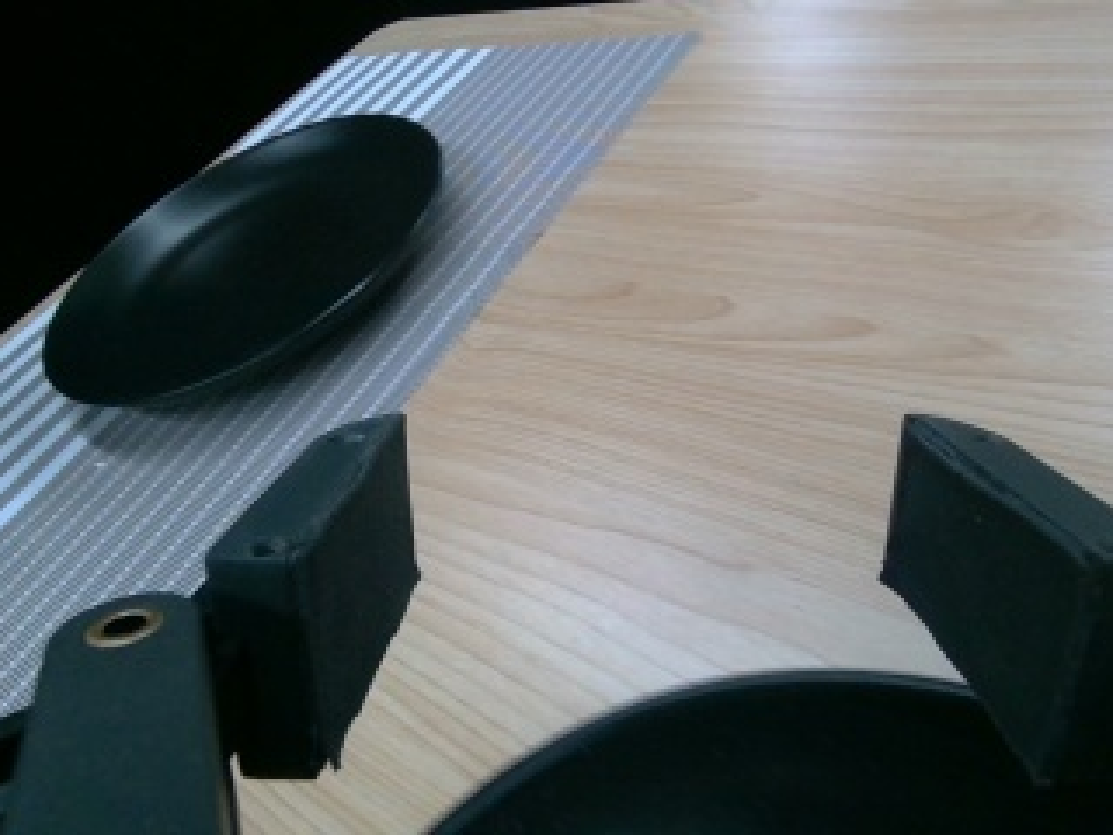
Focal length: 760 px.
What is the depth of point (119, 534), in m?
0.292
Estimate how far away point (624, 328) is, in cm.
28.1
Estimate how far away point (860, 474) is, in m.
0.211
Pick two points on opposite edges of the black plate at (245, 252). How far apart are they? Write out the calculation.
Real size ≈ 20.5 cm
Edge pixels: (47, 377), (439, 153)
Apparent size = sqrt((439 - 47)^2 + (377 - 153)^2) = 451 px
